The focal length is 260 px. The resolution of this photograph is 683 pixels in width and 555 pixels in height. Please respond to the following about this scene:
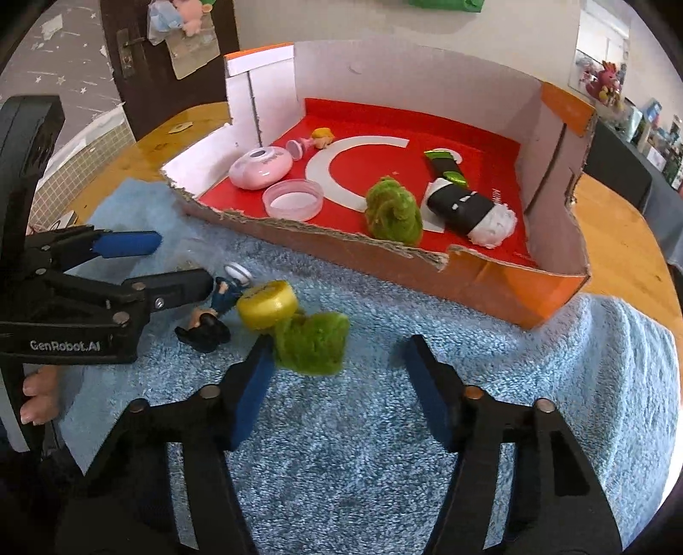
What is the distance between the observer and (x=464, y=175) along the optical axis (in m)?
0.201

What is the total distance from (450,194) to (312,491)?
17.6 centimetres

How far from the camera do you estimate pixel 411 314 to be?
4.96 inches

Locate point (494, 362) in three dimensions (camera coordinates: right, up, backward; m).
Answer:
(0.076, -0.042, -0.107)

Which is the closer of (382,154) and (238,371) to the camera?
(238,371)

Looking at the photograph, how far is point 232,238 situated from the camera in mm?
165

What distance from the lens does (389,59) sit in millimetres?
192

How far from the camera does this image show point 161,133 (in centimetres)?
35.4

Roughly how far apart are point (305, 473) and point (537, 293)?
0.123 metres

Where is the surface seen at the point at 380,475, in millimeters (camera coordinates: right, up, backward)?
(18, -83, -85)

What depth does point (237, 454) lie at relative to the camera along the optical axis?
9.2cm

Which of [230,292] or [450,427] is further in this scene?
[230,292]

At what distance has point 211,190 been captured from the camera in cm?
19.5

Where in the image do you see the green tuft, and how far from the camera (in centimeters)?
[313,341], 10.3 centimeters

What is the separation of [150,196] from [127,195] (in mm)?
57

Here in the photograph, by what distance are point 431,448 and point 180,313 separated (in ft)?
0.482

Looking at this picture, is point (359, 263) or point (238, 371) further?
point (359, 263)

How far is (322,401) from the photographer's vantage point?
10.6cm
